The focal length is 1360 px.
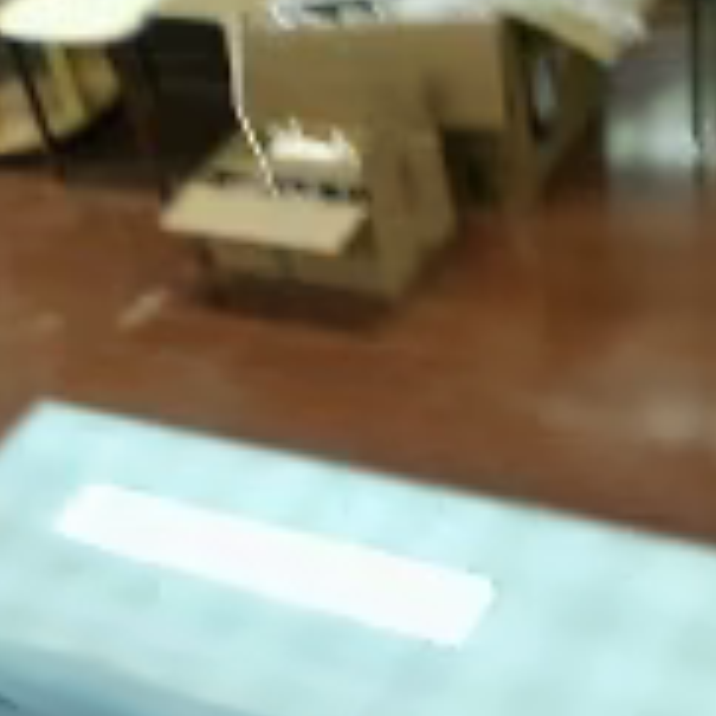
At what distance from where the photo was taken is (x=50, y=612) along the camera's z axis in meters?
0.947

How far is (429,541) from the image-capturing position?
0.930 metres

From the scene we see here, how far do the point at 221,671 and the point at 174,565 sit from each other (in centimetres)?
11.0

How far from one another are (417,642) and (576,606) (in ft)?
0.331

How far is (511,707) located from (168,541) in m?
0.291

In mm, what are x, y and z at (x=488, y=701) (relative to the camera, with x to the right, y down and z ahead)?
(79, 207, 820)

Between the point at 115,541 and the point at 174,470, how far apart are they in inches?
3.11

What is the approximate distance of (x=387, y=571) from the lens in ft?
3.003

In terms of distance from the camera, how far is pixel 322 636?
884mm

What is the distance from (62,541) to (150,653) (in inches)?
5.73

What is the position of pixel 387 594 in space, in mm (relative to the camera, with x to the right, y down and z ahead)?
(20, 157, 899)

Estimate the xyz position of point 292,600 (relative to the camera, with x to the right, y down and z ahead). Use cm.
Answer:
(-4.3, 16.4, 91.2)

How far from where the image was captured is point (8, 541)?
1.012 meters

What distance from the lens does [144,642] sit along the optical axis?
0.907 metres

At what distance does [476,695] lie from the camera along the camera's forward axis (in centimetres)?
82.5

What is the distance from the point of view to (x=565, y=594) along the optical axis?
0.872m

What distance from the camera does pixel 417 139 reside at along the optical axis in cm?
225.3

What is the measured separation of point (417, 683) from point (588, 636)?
108 millimetres
